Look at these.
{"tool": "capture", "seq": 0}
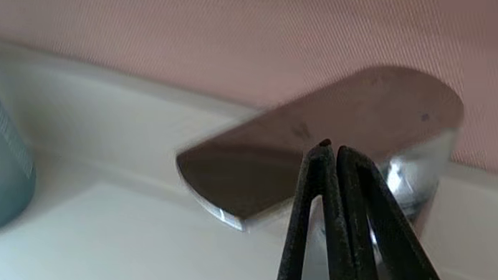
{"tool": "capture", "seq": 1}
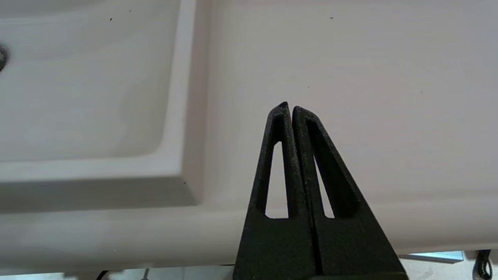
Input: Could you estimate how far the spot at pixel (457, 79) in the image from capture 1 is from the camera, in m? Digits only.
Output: 0.297
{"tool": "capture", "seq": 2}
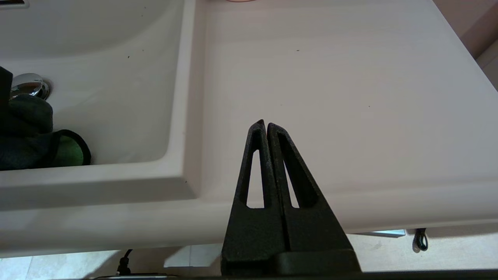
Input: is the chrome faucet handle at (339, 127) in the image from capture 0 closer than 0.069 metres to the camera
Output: No.
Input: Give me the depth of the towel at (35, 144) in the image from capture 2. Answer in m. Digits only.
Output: 0.230
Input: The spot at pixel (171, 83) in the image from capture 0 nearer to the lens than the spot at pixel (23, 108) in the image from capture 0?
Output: Yes.
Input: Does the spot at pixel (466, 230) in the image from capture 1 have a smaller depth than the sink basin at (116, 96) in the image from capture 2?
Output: Yes.
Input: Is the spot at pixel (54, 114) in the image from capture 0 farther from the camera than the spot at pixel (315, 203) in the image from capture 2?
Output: Yes.
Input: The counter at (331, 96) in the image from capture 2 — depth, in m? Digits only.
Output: 0.305
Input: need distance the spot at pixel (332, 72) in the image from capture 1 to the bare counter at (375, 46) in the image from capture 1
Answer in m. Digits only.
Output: 0.058
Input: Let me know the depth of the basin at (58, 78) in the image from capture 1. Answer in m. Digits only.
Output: 0.384
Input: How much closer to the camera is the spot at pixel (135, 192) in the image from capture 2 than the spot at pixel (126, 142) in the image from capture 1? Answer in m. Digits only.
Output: 0.092
